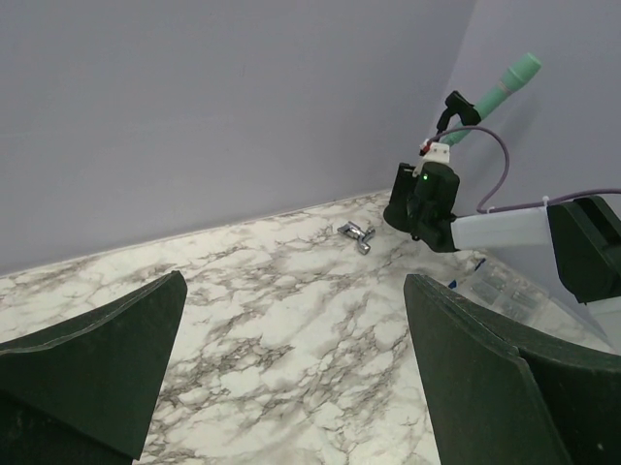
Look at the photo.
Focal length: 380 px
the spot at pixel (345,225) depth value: 85.1 cm
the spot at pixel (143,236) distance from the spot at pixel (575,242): 70.7 cm
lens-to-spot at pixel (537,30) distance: 74.1 cm
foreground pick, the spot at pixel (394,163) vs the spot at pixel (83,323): the spot at pixel (83,323)
